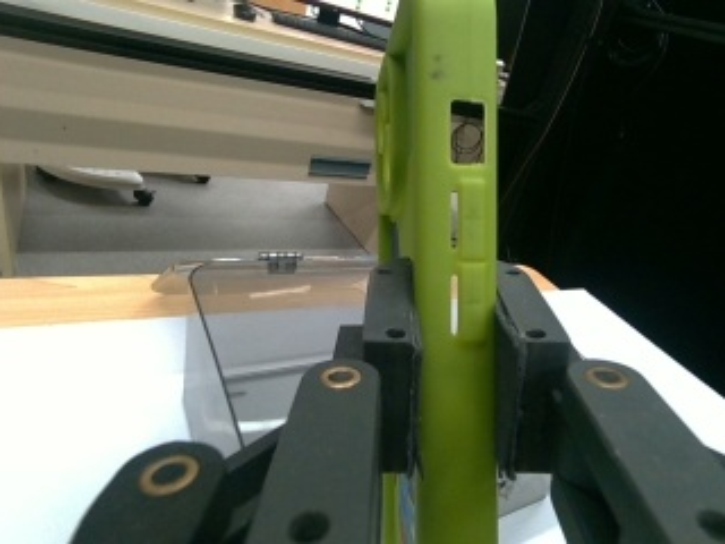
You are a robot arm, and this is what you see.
> whether the box at pixel <257, 341> is farther from the viewer than the case at pixel <447, 191>
(Y/N)
Y
> what is distance of the surface at <229, 189> to the camera
(in m) A rough figure will do. Use a full sentence.
The surface at <229, 189> appears at a camera distance of 2.21 metres.
> Taking depth into account, what's the distance between the box at pixel <257, 341> and the surface at <118, 282> (m)? A rough figure will do. Use a full sentence.
Going straight from the box at pixel <257, 341> to the surface at <118, 282> covers 0.18 metres.
